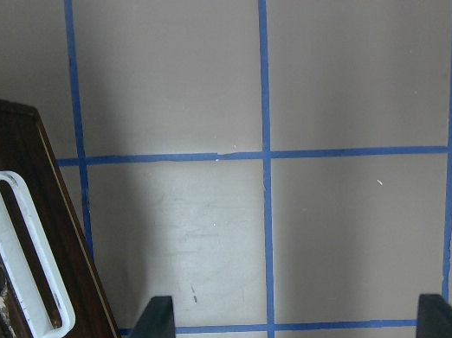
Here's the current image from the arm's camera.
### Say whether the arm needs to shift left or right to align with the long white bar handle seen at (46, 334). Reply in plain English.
Left!

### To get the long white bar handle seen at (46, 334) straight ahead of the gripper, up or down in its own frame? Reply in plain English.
You'd move down.

